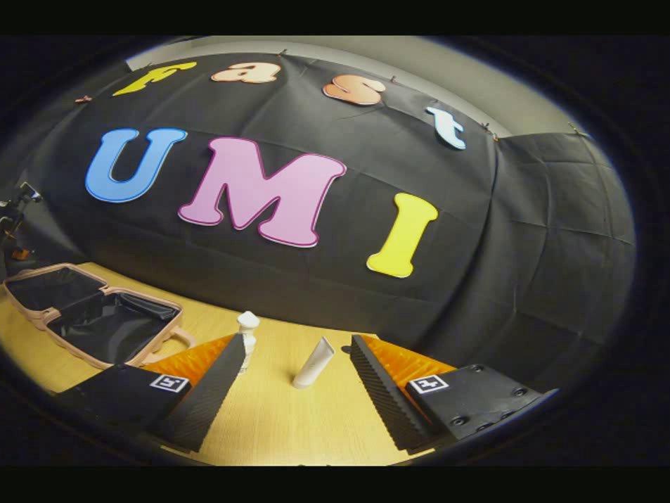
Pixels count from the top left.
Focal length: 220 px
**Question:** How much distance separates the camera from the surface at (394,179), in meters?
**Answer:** 0.560 m.

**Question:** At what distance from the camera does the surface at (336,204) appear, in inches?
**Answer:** 21.2 in.

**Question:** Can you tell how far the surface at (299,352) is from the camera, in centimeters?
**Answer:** 50.0 cm.

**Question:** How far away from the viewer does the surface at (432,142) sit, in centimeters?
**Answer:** 55.8 cm.

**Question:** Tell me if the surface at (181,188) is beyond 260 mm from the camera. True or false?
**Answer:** True.

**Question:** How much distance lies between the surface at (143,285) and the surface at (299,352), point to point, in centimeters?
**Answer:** 56.3 cm.

